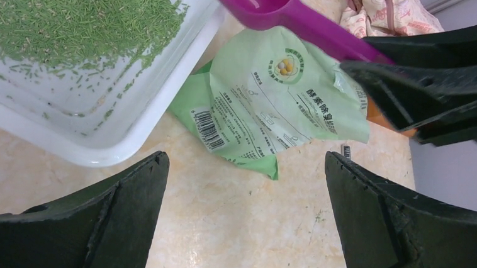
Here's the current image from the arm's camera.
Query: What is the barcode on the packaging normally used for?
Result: Scanning to identify the product
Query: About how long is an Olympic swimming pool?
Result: 50 metres
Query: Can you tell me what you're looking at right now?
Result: A white tray with green granules sits on a pale surface beside a green and white plastic bag, with a purple tool above them and black gripper fingers in view.
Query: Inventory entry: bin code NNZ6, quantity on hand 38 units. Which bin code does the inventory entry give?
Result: The bin code is NNZ6.
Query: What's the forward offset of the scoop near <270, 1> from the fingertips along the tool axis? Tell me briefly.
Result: Still 7.0 inches.
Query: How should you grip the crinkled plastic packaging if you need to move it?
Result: Gently, so it doesn't tear or spill
